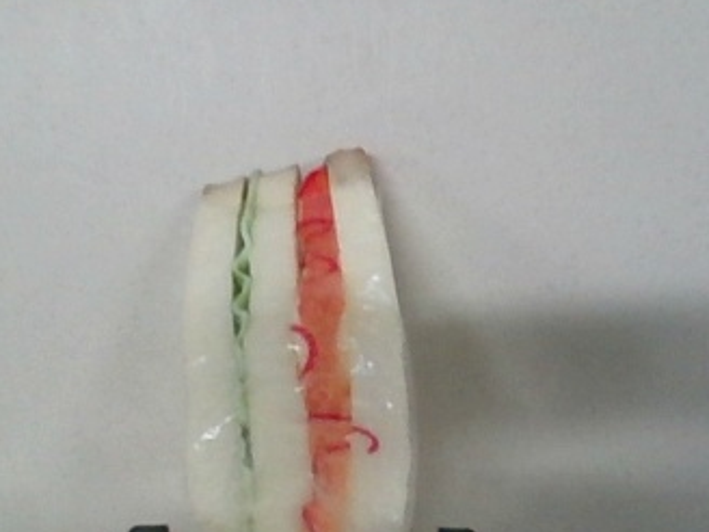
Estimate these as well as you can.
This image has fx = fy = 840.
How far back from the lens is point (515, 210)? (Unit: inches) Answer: 9.0 in
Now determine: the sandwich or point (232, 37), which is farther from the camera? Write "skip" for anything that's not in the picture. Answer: Point (232, 37)
